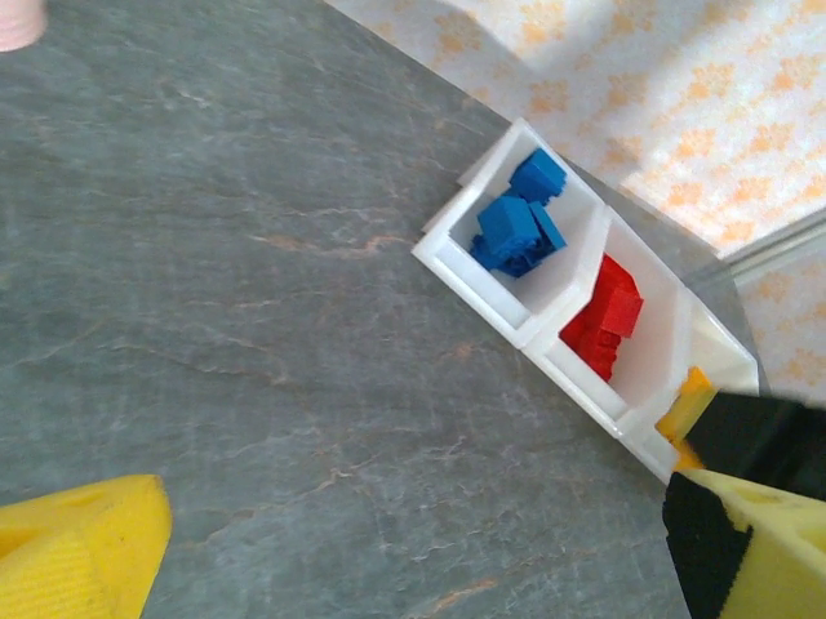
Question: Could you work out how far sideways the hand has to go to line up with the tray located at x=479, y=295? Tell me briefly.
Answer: Just about 52 mm to the right.

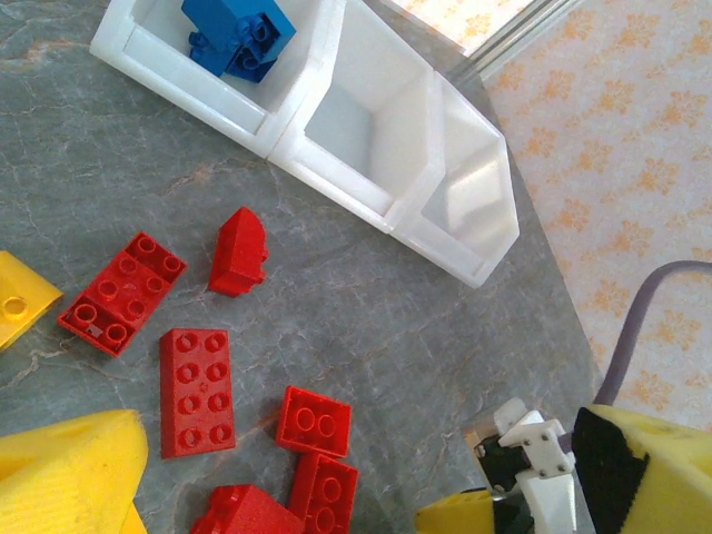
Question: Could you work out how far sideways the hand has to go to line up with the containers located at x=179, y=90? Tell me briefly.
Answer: Just about 112 mm to the left.

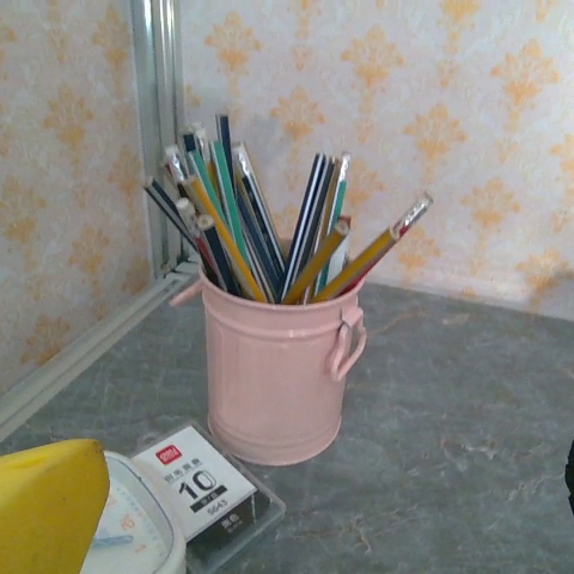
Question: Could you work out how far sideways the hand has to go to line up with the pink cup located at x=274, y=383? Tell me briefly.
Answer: Just about 32 mm to the left.

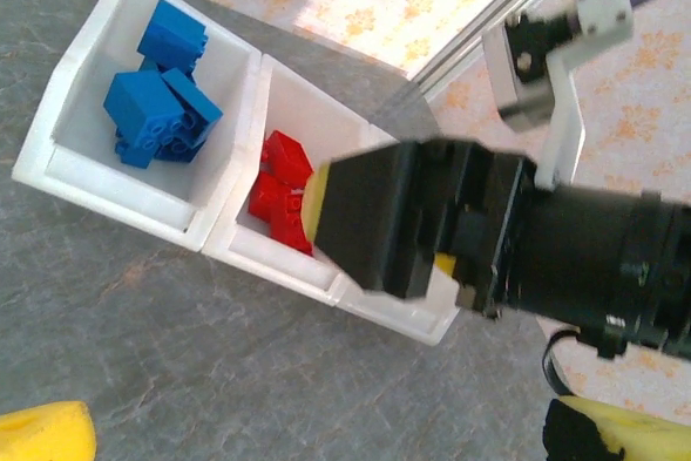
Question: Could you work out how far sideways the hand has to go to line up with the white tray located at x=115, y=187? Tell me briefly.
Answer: Just about 126 mm to the left.

